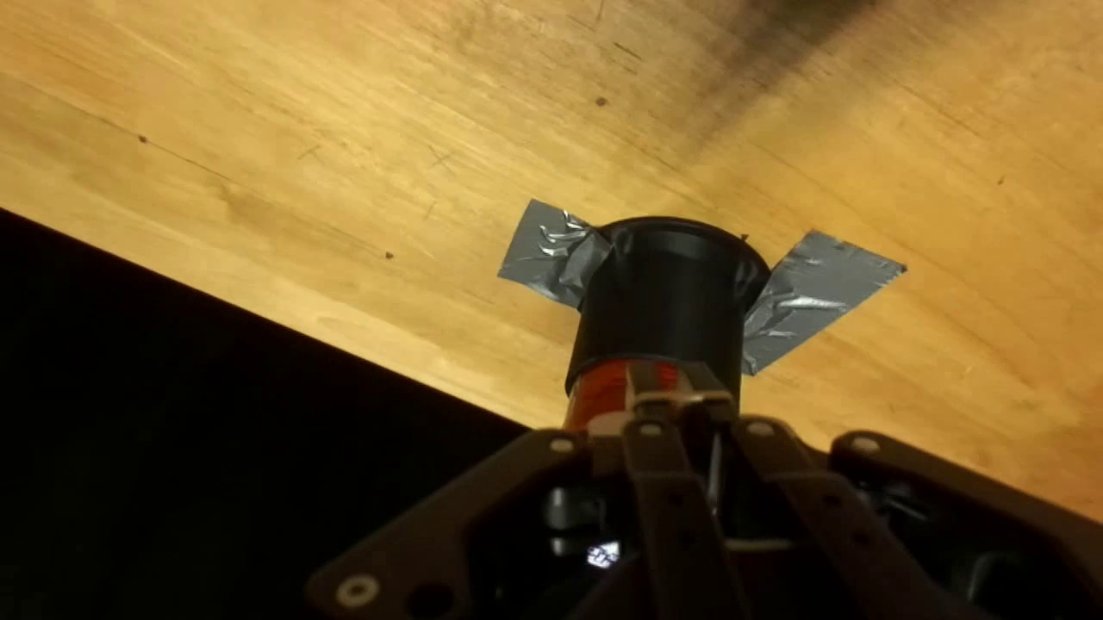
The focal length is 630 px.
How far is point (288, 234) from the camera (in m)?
0.36
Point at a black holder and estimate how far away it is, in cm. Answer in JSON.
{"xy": [663, 301], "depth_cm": 27.5}
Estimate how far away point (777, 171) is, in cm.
25.5
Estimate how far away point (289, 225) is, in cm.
35.2
